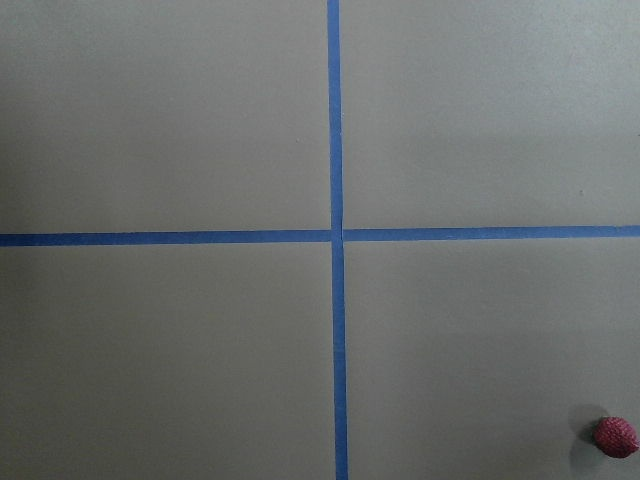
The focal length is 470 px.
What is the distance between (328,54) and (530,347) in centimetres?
29.3

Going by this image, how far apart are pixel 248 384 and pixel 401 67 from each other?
289 millimetres

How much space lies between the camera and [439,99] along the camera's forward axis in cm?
38.7

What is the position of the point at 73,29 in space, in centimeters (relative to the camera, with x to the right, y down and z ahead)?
(-20.3, -17.5, 38.0)

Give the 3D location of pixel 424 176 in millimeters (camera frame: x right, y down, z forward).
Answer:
(86, -55, 384)

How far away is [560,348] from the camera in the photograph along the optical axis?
0.383 metres

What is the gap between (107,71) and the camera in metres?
0.380

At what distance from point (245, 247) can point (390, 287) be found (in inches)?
4.83

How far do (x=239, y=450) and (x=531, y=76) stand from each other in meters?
0.391

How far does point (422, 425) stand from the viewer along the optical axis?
377 mm

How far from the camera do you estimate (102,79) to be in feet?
1.245

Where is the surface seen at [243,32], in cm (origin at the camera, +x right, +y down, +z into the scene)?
(-6.3, -17.4, 38.4)

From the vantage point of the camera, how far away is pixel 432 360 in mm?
379

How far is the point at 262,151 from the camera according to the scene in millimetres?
381

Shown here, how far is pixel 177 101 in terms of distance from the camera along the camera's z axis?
14.98 inches

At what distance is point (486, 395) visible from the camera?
38.0 cm

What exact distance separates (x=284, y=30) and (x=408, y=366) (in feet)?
0.966

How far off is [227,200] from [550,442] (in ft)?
1.084
